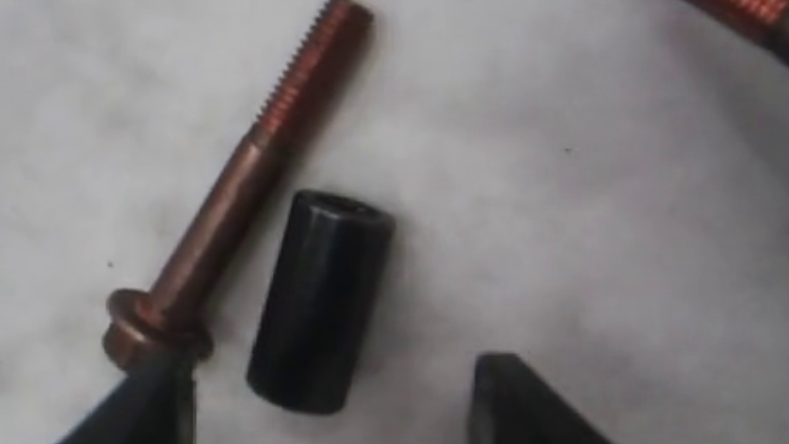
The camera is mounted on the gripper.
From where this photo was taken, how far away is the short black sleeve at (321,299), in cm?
Close to 13.6 centimetres.
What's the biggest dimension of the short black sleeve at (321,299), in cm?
Around 3.6 centimetres, longest side.
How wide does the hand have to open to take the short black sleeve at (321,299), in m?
Looks like 0.018 metres.
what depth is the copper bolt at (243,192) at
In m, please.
It's roughly 0.142 metres from the lens.
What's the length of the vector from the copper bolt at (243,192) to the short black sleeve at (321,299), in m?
I'd say 0.023 metres.
